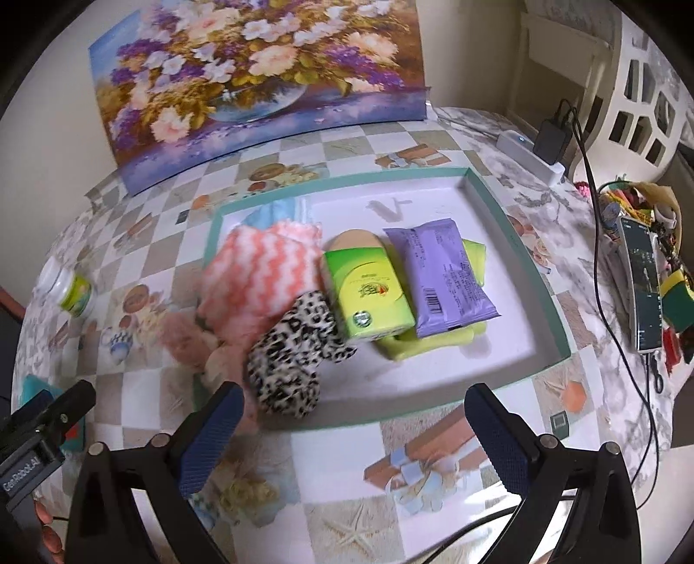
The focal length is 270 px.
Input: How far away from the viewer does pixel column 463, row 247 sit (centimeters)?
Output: 19.4cm
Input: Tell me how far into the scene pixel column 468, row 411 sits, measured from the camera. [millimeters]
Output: 98mm
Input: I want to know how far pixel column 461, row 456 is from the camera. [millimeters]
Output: 160mm
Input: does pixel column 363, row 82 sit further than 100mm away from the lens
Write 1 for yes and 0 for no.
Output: 1
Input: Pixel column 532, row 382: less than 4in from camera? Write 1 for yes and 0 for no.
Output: 0
